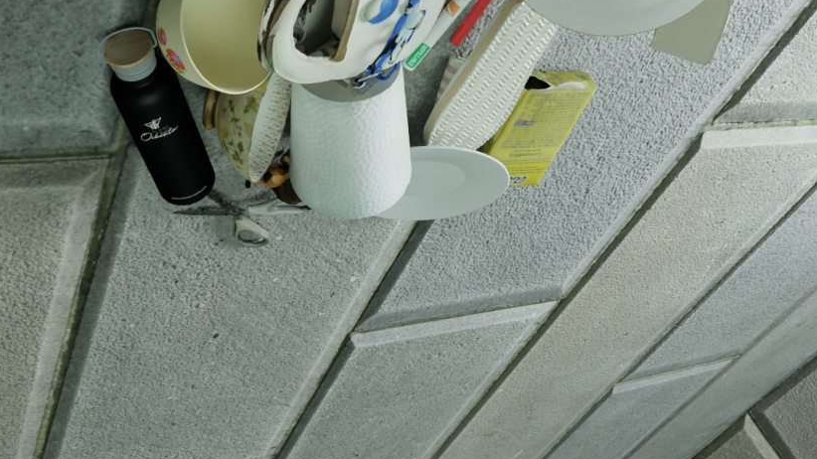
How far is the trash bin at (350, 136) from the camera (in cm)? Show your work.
Opposite edges: (371, 85), (370, 217)
Actual size across the line of sight ≈ 13.4 cm
Size in pixels = √((371 - 370)² + (217 - 85)²) = 132 px
Focal length ≈ 910 px
Distance = focal length × actual size / size in pixels = 910 × 13.4 / 132 = 92.4 cm
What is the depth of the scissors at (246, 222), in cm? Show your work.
Opposite edges: (173, 213), (309, 210)
Actual size across the line of sight ≈ 16.1 cm
Size in pixels = √((309 - 173)² + (213 - 210)²) = 136 px
Distance = focal length × actual size / size in pixels = 910 × 16.1 / 136 = 107.7 cm
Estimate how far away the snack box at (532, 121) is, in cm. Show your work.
Opposite edges: (585, 72), (509, 185)
Actual size across the line of sight ≈ 17.0 cm
Size in pixels = √((585 - 509)² + (185 - 72)²) = 136 px
Distance = focal length × actual size / size in pixels = 910 × 17.0 / 136 = 113.8 cm
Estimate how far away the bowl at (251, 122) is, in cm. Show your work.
Opposite edges: (260, 84), (259, 182)
Actual size across the line of sight ≈ 9.4 cm
Size in pixels = √((260 - 259)² + (182 - 84)²) = 98 px
Distance = focal length × actual size / size in pixels = 910 × 9.4 / 98 = 87.3 cm
